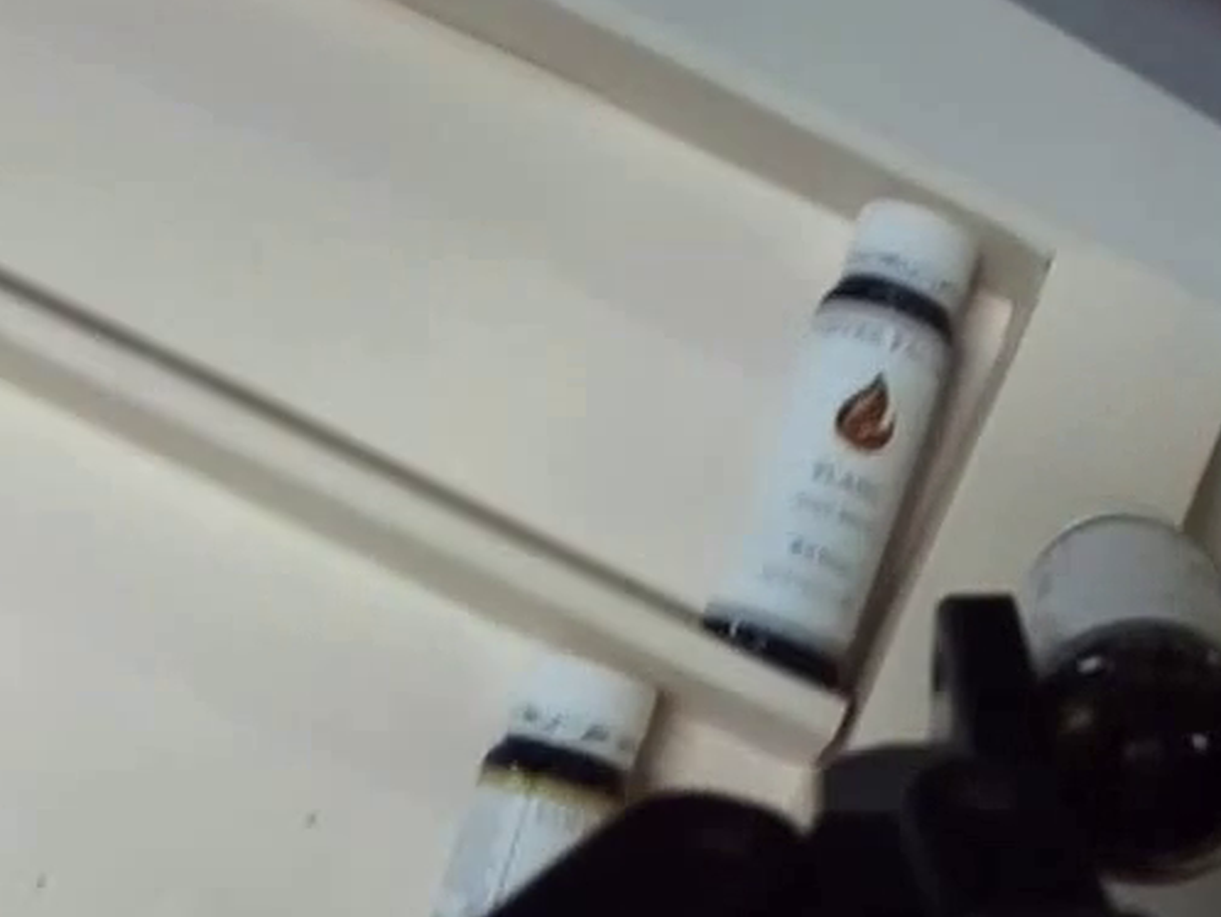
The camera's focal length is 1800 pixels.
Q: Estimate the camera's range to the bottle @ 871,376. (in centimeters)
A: Roughly 29.1 centimeters.
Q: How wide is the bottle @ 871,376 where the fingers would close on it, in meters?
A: Roughly 0.023 meters.
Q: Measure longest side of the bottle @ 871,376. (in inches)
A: Roughly 3.2 inches.
